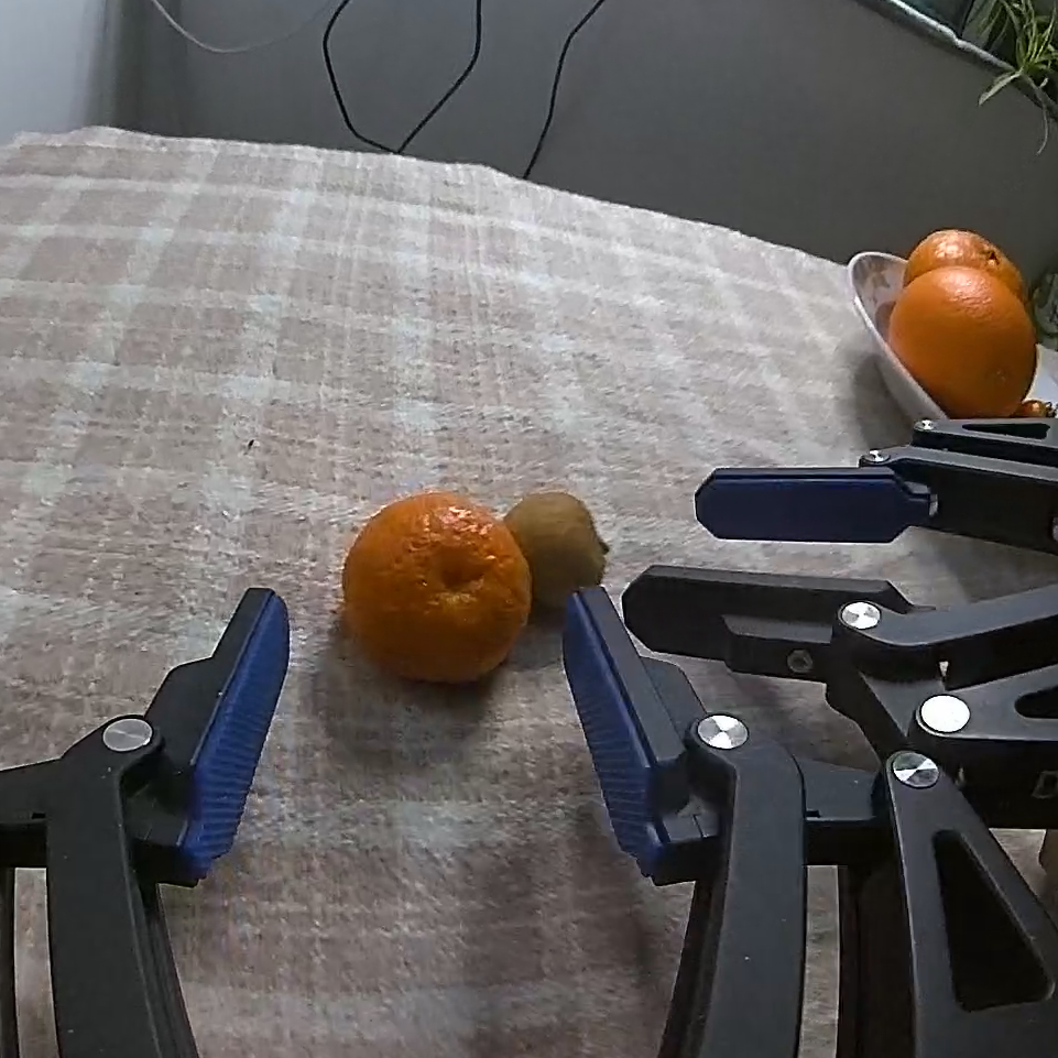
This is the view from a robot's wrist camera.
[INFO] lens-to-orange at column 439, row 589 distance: 0.122 meters
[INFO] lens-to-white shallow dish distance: 0.278 meters
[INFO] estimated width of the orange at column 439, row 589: 0.036 meters
